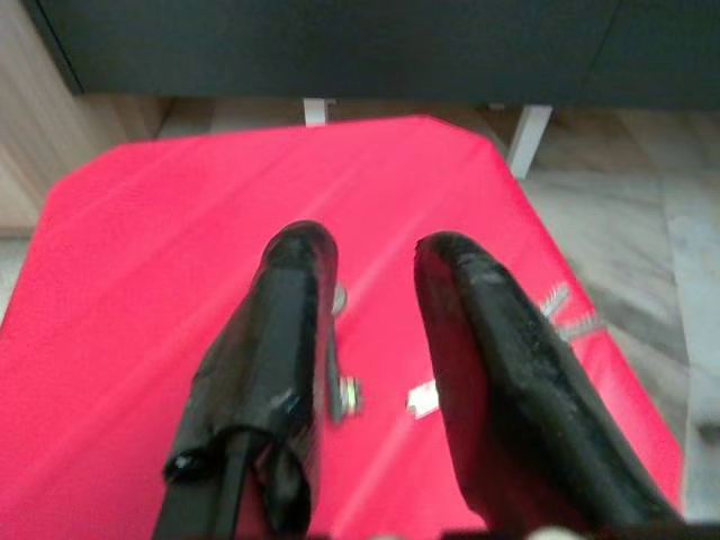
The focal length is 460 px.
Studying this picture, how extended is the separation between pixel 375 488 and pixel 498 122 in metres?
1.00

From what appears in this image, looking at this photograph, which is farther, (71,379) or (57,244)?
(57,244)

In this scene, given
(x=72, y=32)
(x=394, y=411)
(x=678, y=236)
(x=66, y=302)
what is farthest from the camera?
(x=678, y=236)

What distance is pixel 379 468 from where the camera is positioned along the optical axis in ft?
0.53

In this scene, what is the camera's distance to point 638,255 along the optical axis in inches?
31.13

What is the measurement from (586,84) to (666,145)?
447 mm

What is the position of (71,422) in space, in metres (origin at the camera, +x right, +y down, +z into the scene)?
(-0.107, 0.062, 0.172)

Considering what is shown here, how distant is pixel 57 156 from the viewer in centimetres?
67.2

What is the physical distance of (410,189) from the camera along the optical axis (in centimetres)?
25.7

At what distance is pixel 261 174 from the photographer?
267mm

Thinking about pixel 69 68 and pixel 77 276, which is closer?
pixel 77 276

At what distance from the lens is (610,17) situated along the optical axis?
0.60 metres

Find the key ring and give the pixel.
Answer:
[343,395]

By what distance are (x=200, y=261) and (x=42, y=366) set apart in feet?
0.26

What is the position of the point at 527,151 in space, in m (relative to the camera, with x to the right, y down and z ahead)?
(0.327, -0.206, 0.852)

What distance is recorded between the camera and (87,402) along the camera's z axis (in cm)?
17.7

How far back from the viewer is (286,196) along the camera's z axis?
0.26 m
